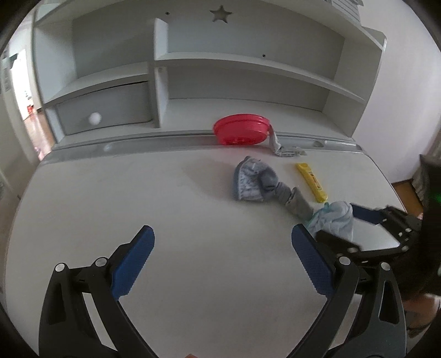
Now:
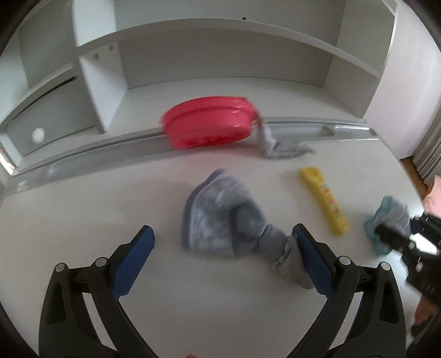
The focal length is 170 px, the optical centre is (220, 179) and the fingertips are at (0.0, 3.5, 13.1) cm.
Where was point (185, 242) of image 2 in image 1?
[236, 190]
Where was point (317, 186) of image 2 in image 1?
[306, 172]
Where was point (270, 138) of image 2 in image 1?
[277, 142]
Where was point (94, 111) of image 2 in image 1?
[156, 110]
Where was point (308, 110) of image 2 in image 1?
[306, 129]
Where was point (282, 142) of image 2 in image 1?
[284, 146]
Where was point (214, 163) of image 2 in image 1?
[243, 154]
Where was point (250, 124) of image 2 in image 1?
[266, 133]
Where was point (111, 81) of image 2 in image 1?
[163, 90]
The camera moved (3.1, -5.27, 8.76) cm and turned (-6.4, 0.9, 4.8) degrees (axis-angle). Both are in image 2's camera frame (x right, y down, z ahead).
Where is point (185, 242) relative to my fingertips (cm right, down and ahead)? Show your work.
Same point in image 1: (236, 190)
Lens distortion: small
With the camera's turn undone = (236, 190) rotated by (6.4, -0.9, -4.8) degrees = (233, 170)
Shift in y = 170 - 242 = -72 px
Pixels from centre = 170 - 179 = -9 px
Depth = (focal length × move down - pixels from centre × move ahead) / shift = (170 × (-5.27) - (-9) × 8.76) / (-72) = (-895.9 - (-78.84)) / (-72) = -817.06 / (-72) = 11.3 cm
Right of the camera ≈ -2.5 cm
Down from the camera ≈ 4.5 cm
Offset = (right, down, depth) - fingertips = (-2.5, 4.5, 11.3) - (0.0, 3.5, 13.1) = (-2.5, 1.0, -1.8) cm
Is that point where the fingertips would close? maybe
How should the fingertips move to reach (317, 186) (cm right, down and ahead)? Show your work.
Same point in image 1: (306, 172)
Lens distortion: too large to triangulate
Depth ≈ 13.9 cm
Right of the camera ≈ 8.9 cm
Down from the camera ≈ 0.6 cm
Offset = (right, down, depth) - fingertips = (8.9, 0.6, 13.9) - (0.0, 3.5, 13.1) = (8.9, -2.9, 0.8) cm
Is that point where the fingertips would close? no
